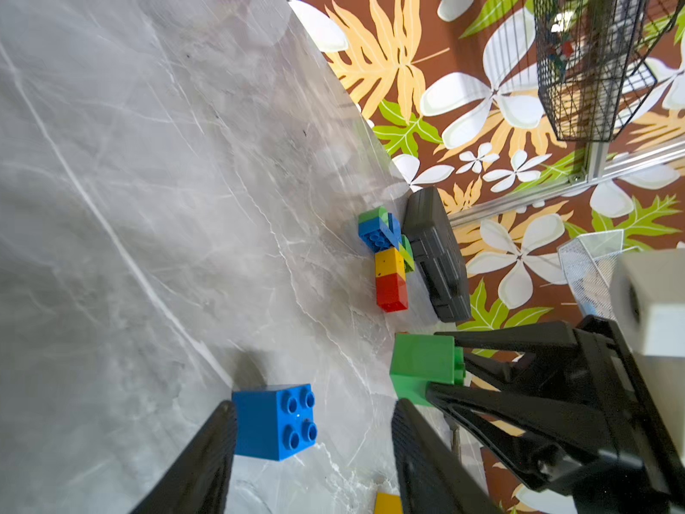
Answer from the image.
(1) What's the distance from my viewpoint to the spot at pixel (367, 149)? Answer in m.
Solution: around 0.530 m
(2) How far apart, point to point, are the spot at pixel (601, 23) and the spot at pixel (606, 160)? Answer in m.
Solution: around 0.396 m
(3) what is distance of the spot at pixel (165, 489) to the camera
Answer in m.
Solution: around 0.058 m
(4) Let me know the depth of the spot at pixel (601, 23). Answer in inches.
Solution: around 19.0 in
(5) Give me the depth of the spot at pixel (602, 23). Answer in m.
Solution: around 0.481 m
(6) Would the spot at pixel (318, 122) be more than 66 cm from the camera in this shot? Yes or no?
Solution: no
